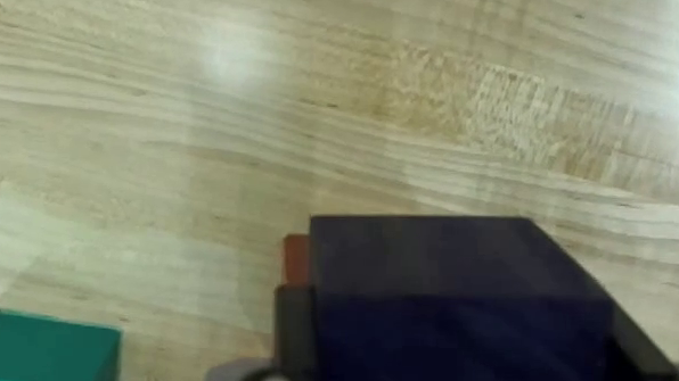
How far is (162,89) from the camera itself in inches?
10.10

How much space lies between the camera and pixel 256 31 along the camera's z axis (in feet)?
0.83

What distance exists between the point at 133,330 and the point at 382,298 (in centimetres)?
16.0

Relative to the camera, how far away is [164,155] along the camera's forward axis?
0.26 metres

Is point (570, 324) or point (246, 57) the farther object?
point (246, 57)

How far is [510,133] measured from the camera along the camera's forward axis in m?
0.27

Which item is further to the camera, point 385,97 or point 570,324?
point 385,97

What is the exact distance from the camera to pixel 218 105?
0.26 metres

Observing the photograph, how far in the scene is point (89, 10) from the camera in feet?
0.82

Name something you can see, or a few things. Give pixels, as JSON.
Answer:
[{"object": "orange block", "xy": [296, 259]}]

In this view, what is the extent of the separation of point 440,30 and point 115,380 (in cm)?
15.3

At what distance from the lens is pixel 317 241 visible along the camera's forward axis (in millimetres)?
163

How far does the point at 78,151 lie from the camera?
0.851ft

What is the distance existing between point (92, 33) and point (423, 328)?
161mm

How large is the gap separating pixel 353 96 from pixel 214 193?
5.3 cm

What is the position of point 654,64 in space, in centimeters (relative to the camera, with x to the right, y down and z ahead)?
(9.5, -3.8, 26.3)

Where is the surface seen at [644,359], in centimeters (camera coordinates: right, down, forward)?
(4.9, 2.8, 13.6)
